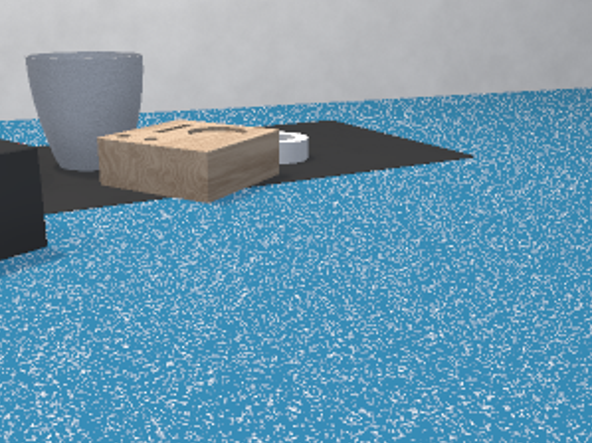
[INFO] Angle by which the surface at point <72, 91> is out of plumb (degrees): 6
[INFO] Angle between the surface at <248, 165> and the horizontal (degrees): 90
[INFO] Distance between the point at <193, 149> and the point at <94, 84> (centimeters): 12.0
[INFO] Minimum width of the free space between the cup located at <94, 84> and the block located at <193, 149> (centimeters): 1.8
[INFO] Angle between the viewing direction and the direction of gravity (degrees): 72
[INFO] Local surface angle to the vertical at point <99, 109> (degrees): 10
